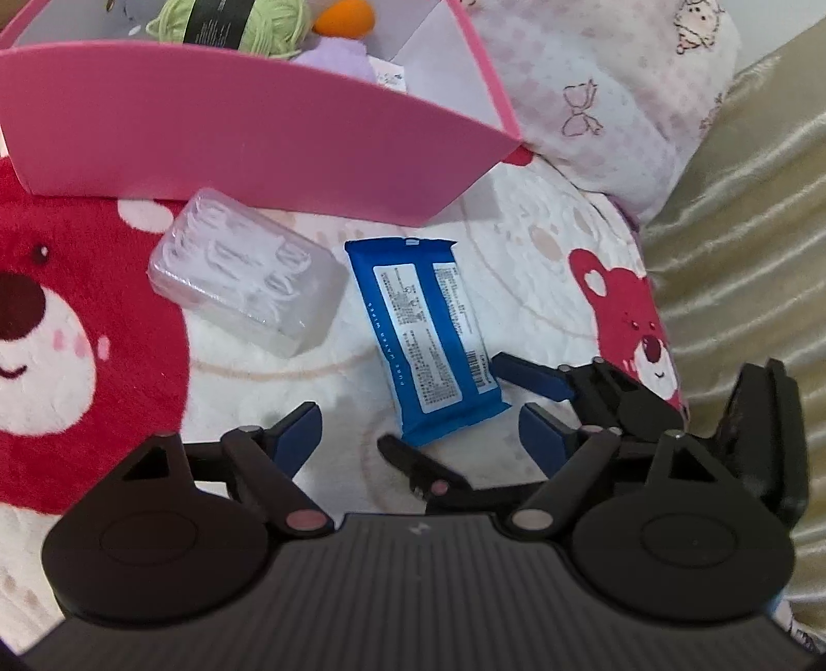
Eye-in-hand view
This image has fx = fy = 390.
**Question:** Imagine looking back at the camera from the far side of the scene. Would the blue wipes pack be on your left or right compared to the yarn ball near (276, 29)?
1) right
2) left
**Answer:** 2

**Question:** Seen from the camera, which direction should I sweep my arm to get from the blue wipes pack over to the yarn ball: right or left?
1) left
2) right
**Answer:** 1

